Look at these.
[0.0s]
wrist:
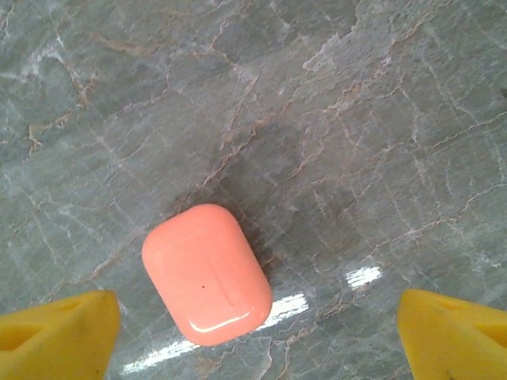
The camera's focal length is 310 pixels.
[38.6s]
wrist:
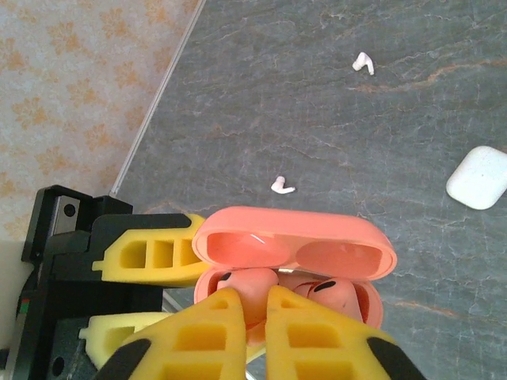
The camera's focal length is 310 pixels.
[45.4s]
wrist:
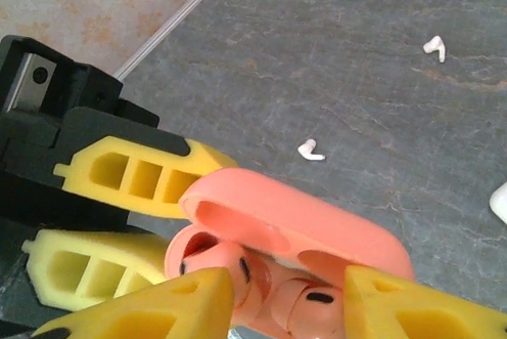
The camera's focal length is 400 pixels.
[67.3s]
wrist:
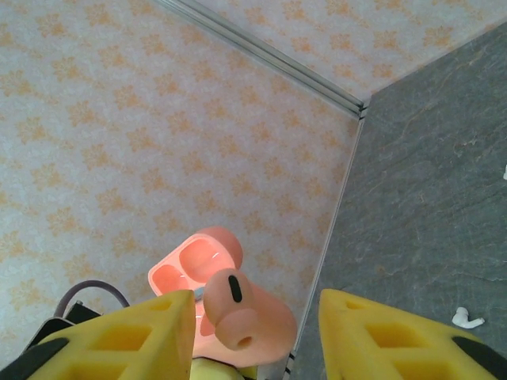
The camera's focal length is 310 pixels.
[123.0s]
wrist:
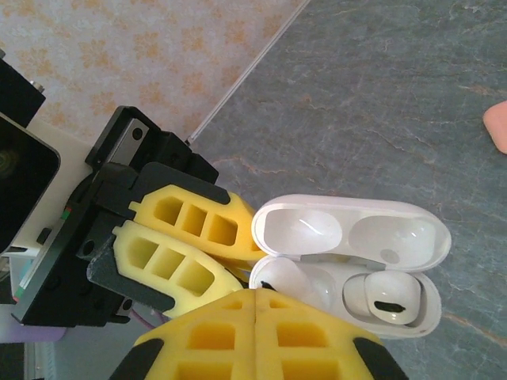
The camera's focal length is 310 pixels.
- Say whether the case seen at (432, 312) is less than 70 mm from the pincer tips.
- Yes
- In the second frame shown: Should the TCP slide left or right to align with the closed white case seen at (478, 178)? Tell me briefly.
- Right!
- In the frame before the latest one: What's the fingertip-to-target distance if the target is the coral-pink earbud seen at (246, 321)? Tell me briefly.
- Approximately 6 mm.
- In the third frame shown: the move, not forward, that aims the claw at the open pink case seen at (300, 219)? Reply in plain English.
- 4 mm to the right and 14 mm up in the gripper's frame.
